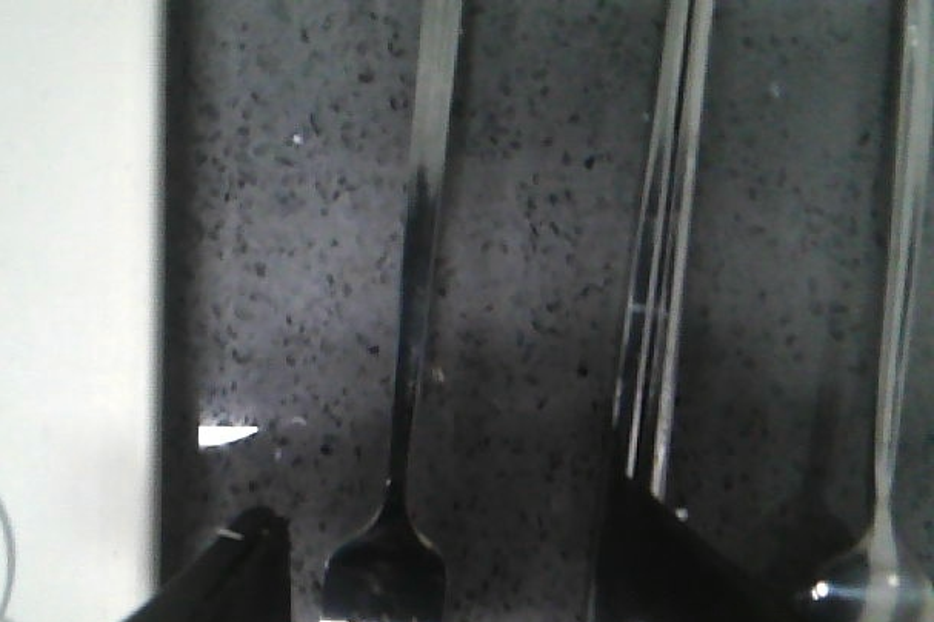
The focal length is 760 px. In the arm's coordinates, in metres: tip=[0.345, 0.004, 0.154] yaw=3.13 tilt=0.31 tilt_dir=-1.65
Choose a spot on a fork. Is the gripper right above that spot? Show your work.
Fork: pixel (397, 510)
Where the gripper would land: (450, 497)
Offset right in the image ≈ -0.010 m
Offset up in the image ≈ -0.002 m
Image right, in the arm's axes = (cos(yaw), sin(yaw)) = (cos(3.13), sin(3.13)) = (-1.000, 0.012)
Image up, in the arm's axes = (-sin(yaw), cos(yaw)) = (-0.012, -1.000)
Move = offset right × image right + offset up × image up = -0.010 × (-1.000, 0.012) + (-0.002) × (-0.012, -1.000) = (0.010, 0.002) m
New position = tip + move = (0.345, 0.004) + (0.010, 0.002) = (0.355, 0.006) m
Length of the move = √(0.010² + 0.002²) = 0.010 m
Lined up (within 0.02 m)? 0.010 < 0.02, so yes
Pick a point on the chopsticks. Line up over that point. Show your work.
Chopsticks: pixel (660, 308)
Where the gripper would land: (450, 497)
Offset right in the image ≈ 0.044 m
Offset up in the image ≈ 0.038 m
Image right, in the arm's axes = (cos(yaw), sin(yaw)) = (cos(3.13), sin(3.13)) = (-1.000, 0.012)
Image up, in the arm's axes = (-sin(yaw), cos(yaw)) = (-0.012, -1.000)
Move = offset right × image right + offset up × image up = 0.044 × (-1.000, 0.012) + 0.038 × (-0.012, -1.000) = (-0.044, -0.037) m
New position = tip + move = (0.345, 0.004) + (-0.044, -0.037) = (0.301, -0.033) m
Length of the move = √((-0.044)² + (-0.037)²) = 0.057 m
Lined up before the move (within 0.02 m)? 0.057 ≥ 0.02, so no
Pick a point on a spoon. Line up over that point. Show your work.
Spoon: pixel (891, 464)
Where the gripper would land: (450, 497)
Offset right in the image ≈ 0.093 m
Offset up in the image ≈ 0.004 m
Image right, in the arm's axes = (cos(yaw), sin(yaw)) = (cos(3.13), sin(3.13)) = (-1.000, 0.012)
Image up, in the arm's axes = (-sin(yaw), cos(yaw)) = (-0.012, -1.000)
Move = offset right × image right + offset up × image up = 0.093 × (-1.000, 0.012) + 0.004 × (-0.012, -1.000) = (-0.093, -0.003) m
New position = tip + move = (0.345, 0.004) + (-0.093, -0.003) = (0.252, 0.001) m
Length of the move = √((-0.093)² + (-0.003)²) = 0.093 m
Lined up before the move (within 0.02 m)? 0.093 ≥ 0.02, so no
